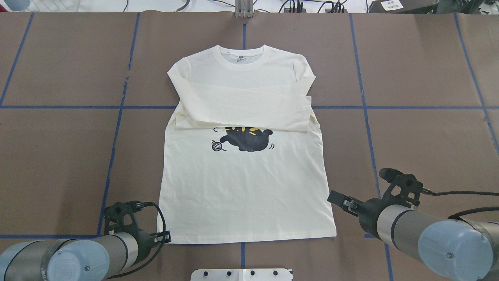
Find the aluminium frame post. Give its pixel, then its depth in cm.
(244, 8), 99.1 cm
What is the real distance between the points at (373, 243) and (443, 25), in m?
0.85
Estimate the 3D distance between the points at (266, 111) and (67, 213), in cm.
65.1
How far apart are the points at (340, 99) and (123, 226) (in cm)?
73.4
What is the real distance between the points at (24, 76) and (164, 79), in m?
0.48
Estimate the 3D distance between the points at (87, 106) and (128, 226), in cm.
51.4
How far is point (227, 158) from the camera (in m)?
0.83
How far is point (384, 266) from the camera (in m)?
0.73
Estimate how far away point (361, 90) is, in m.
0.93
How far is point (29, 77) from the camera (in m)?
0.93
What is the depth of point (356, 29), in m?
1.02
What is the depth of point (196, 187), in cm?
80.1
